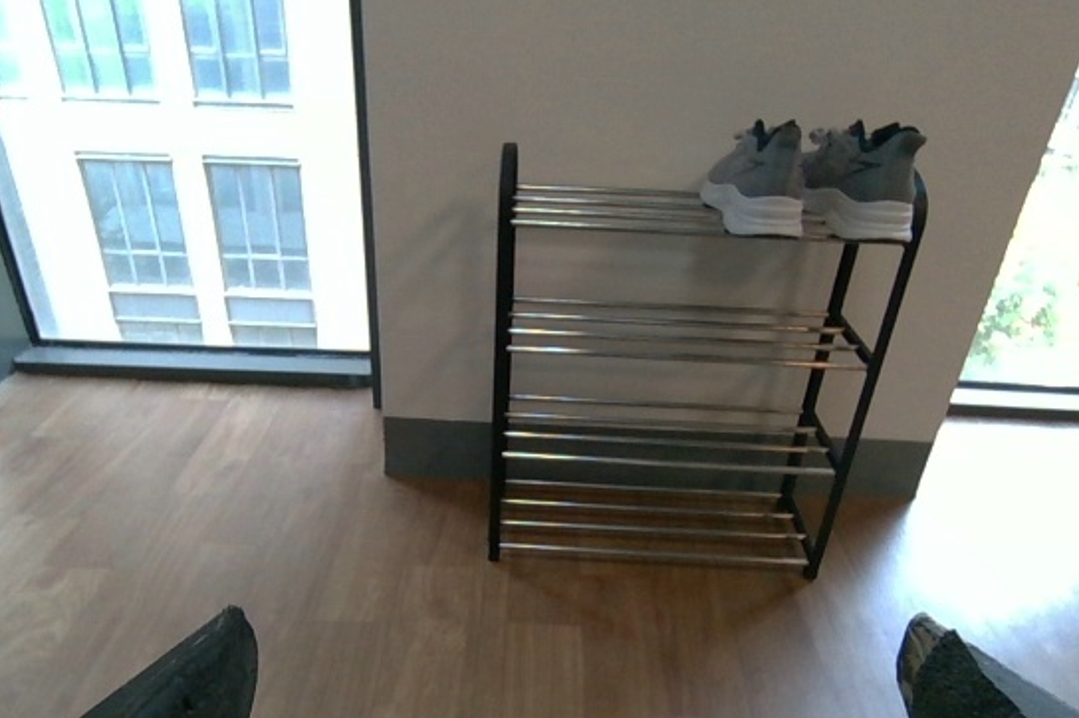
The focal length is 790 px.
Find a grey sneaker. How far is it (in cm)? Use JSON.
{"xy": [752, 185], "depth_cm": 86.7}
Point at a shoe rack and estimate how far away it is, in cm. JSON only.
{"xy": [744, 488], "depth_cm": 129.3}
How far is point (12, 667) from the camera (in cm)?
93.1
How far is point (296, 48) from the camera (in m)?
1.55
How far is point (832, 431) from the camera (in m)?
1.31
